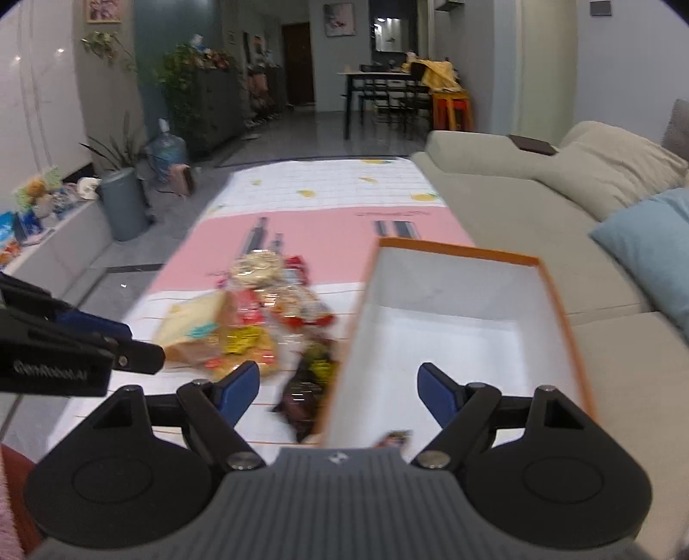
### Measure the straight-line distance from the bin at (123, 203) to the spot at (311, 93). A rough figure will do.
4.46 metres.

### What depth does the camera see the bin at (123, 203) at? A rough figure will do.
1.49 metres.

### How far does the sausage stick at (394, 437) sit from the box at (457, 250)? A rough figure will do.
0.23 metres.

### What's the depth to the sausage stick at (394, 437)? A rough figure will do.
0.29 metres.

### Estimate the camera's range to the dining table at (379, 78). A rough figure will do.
2.75 metres.

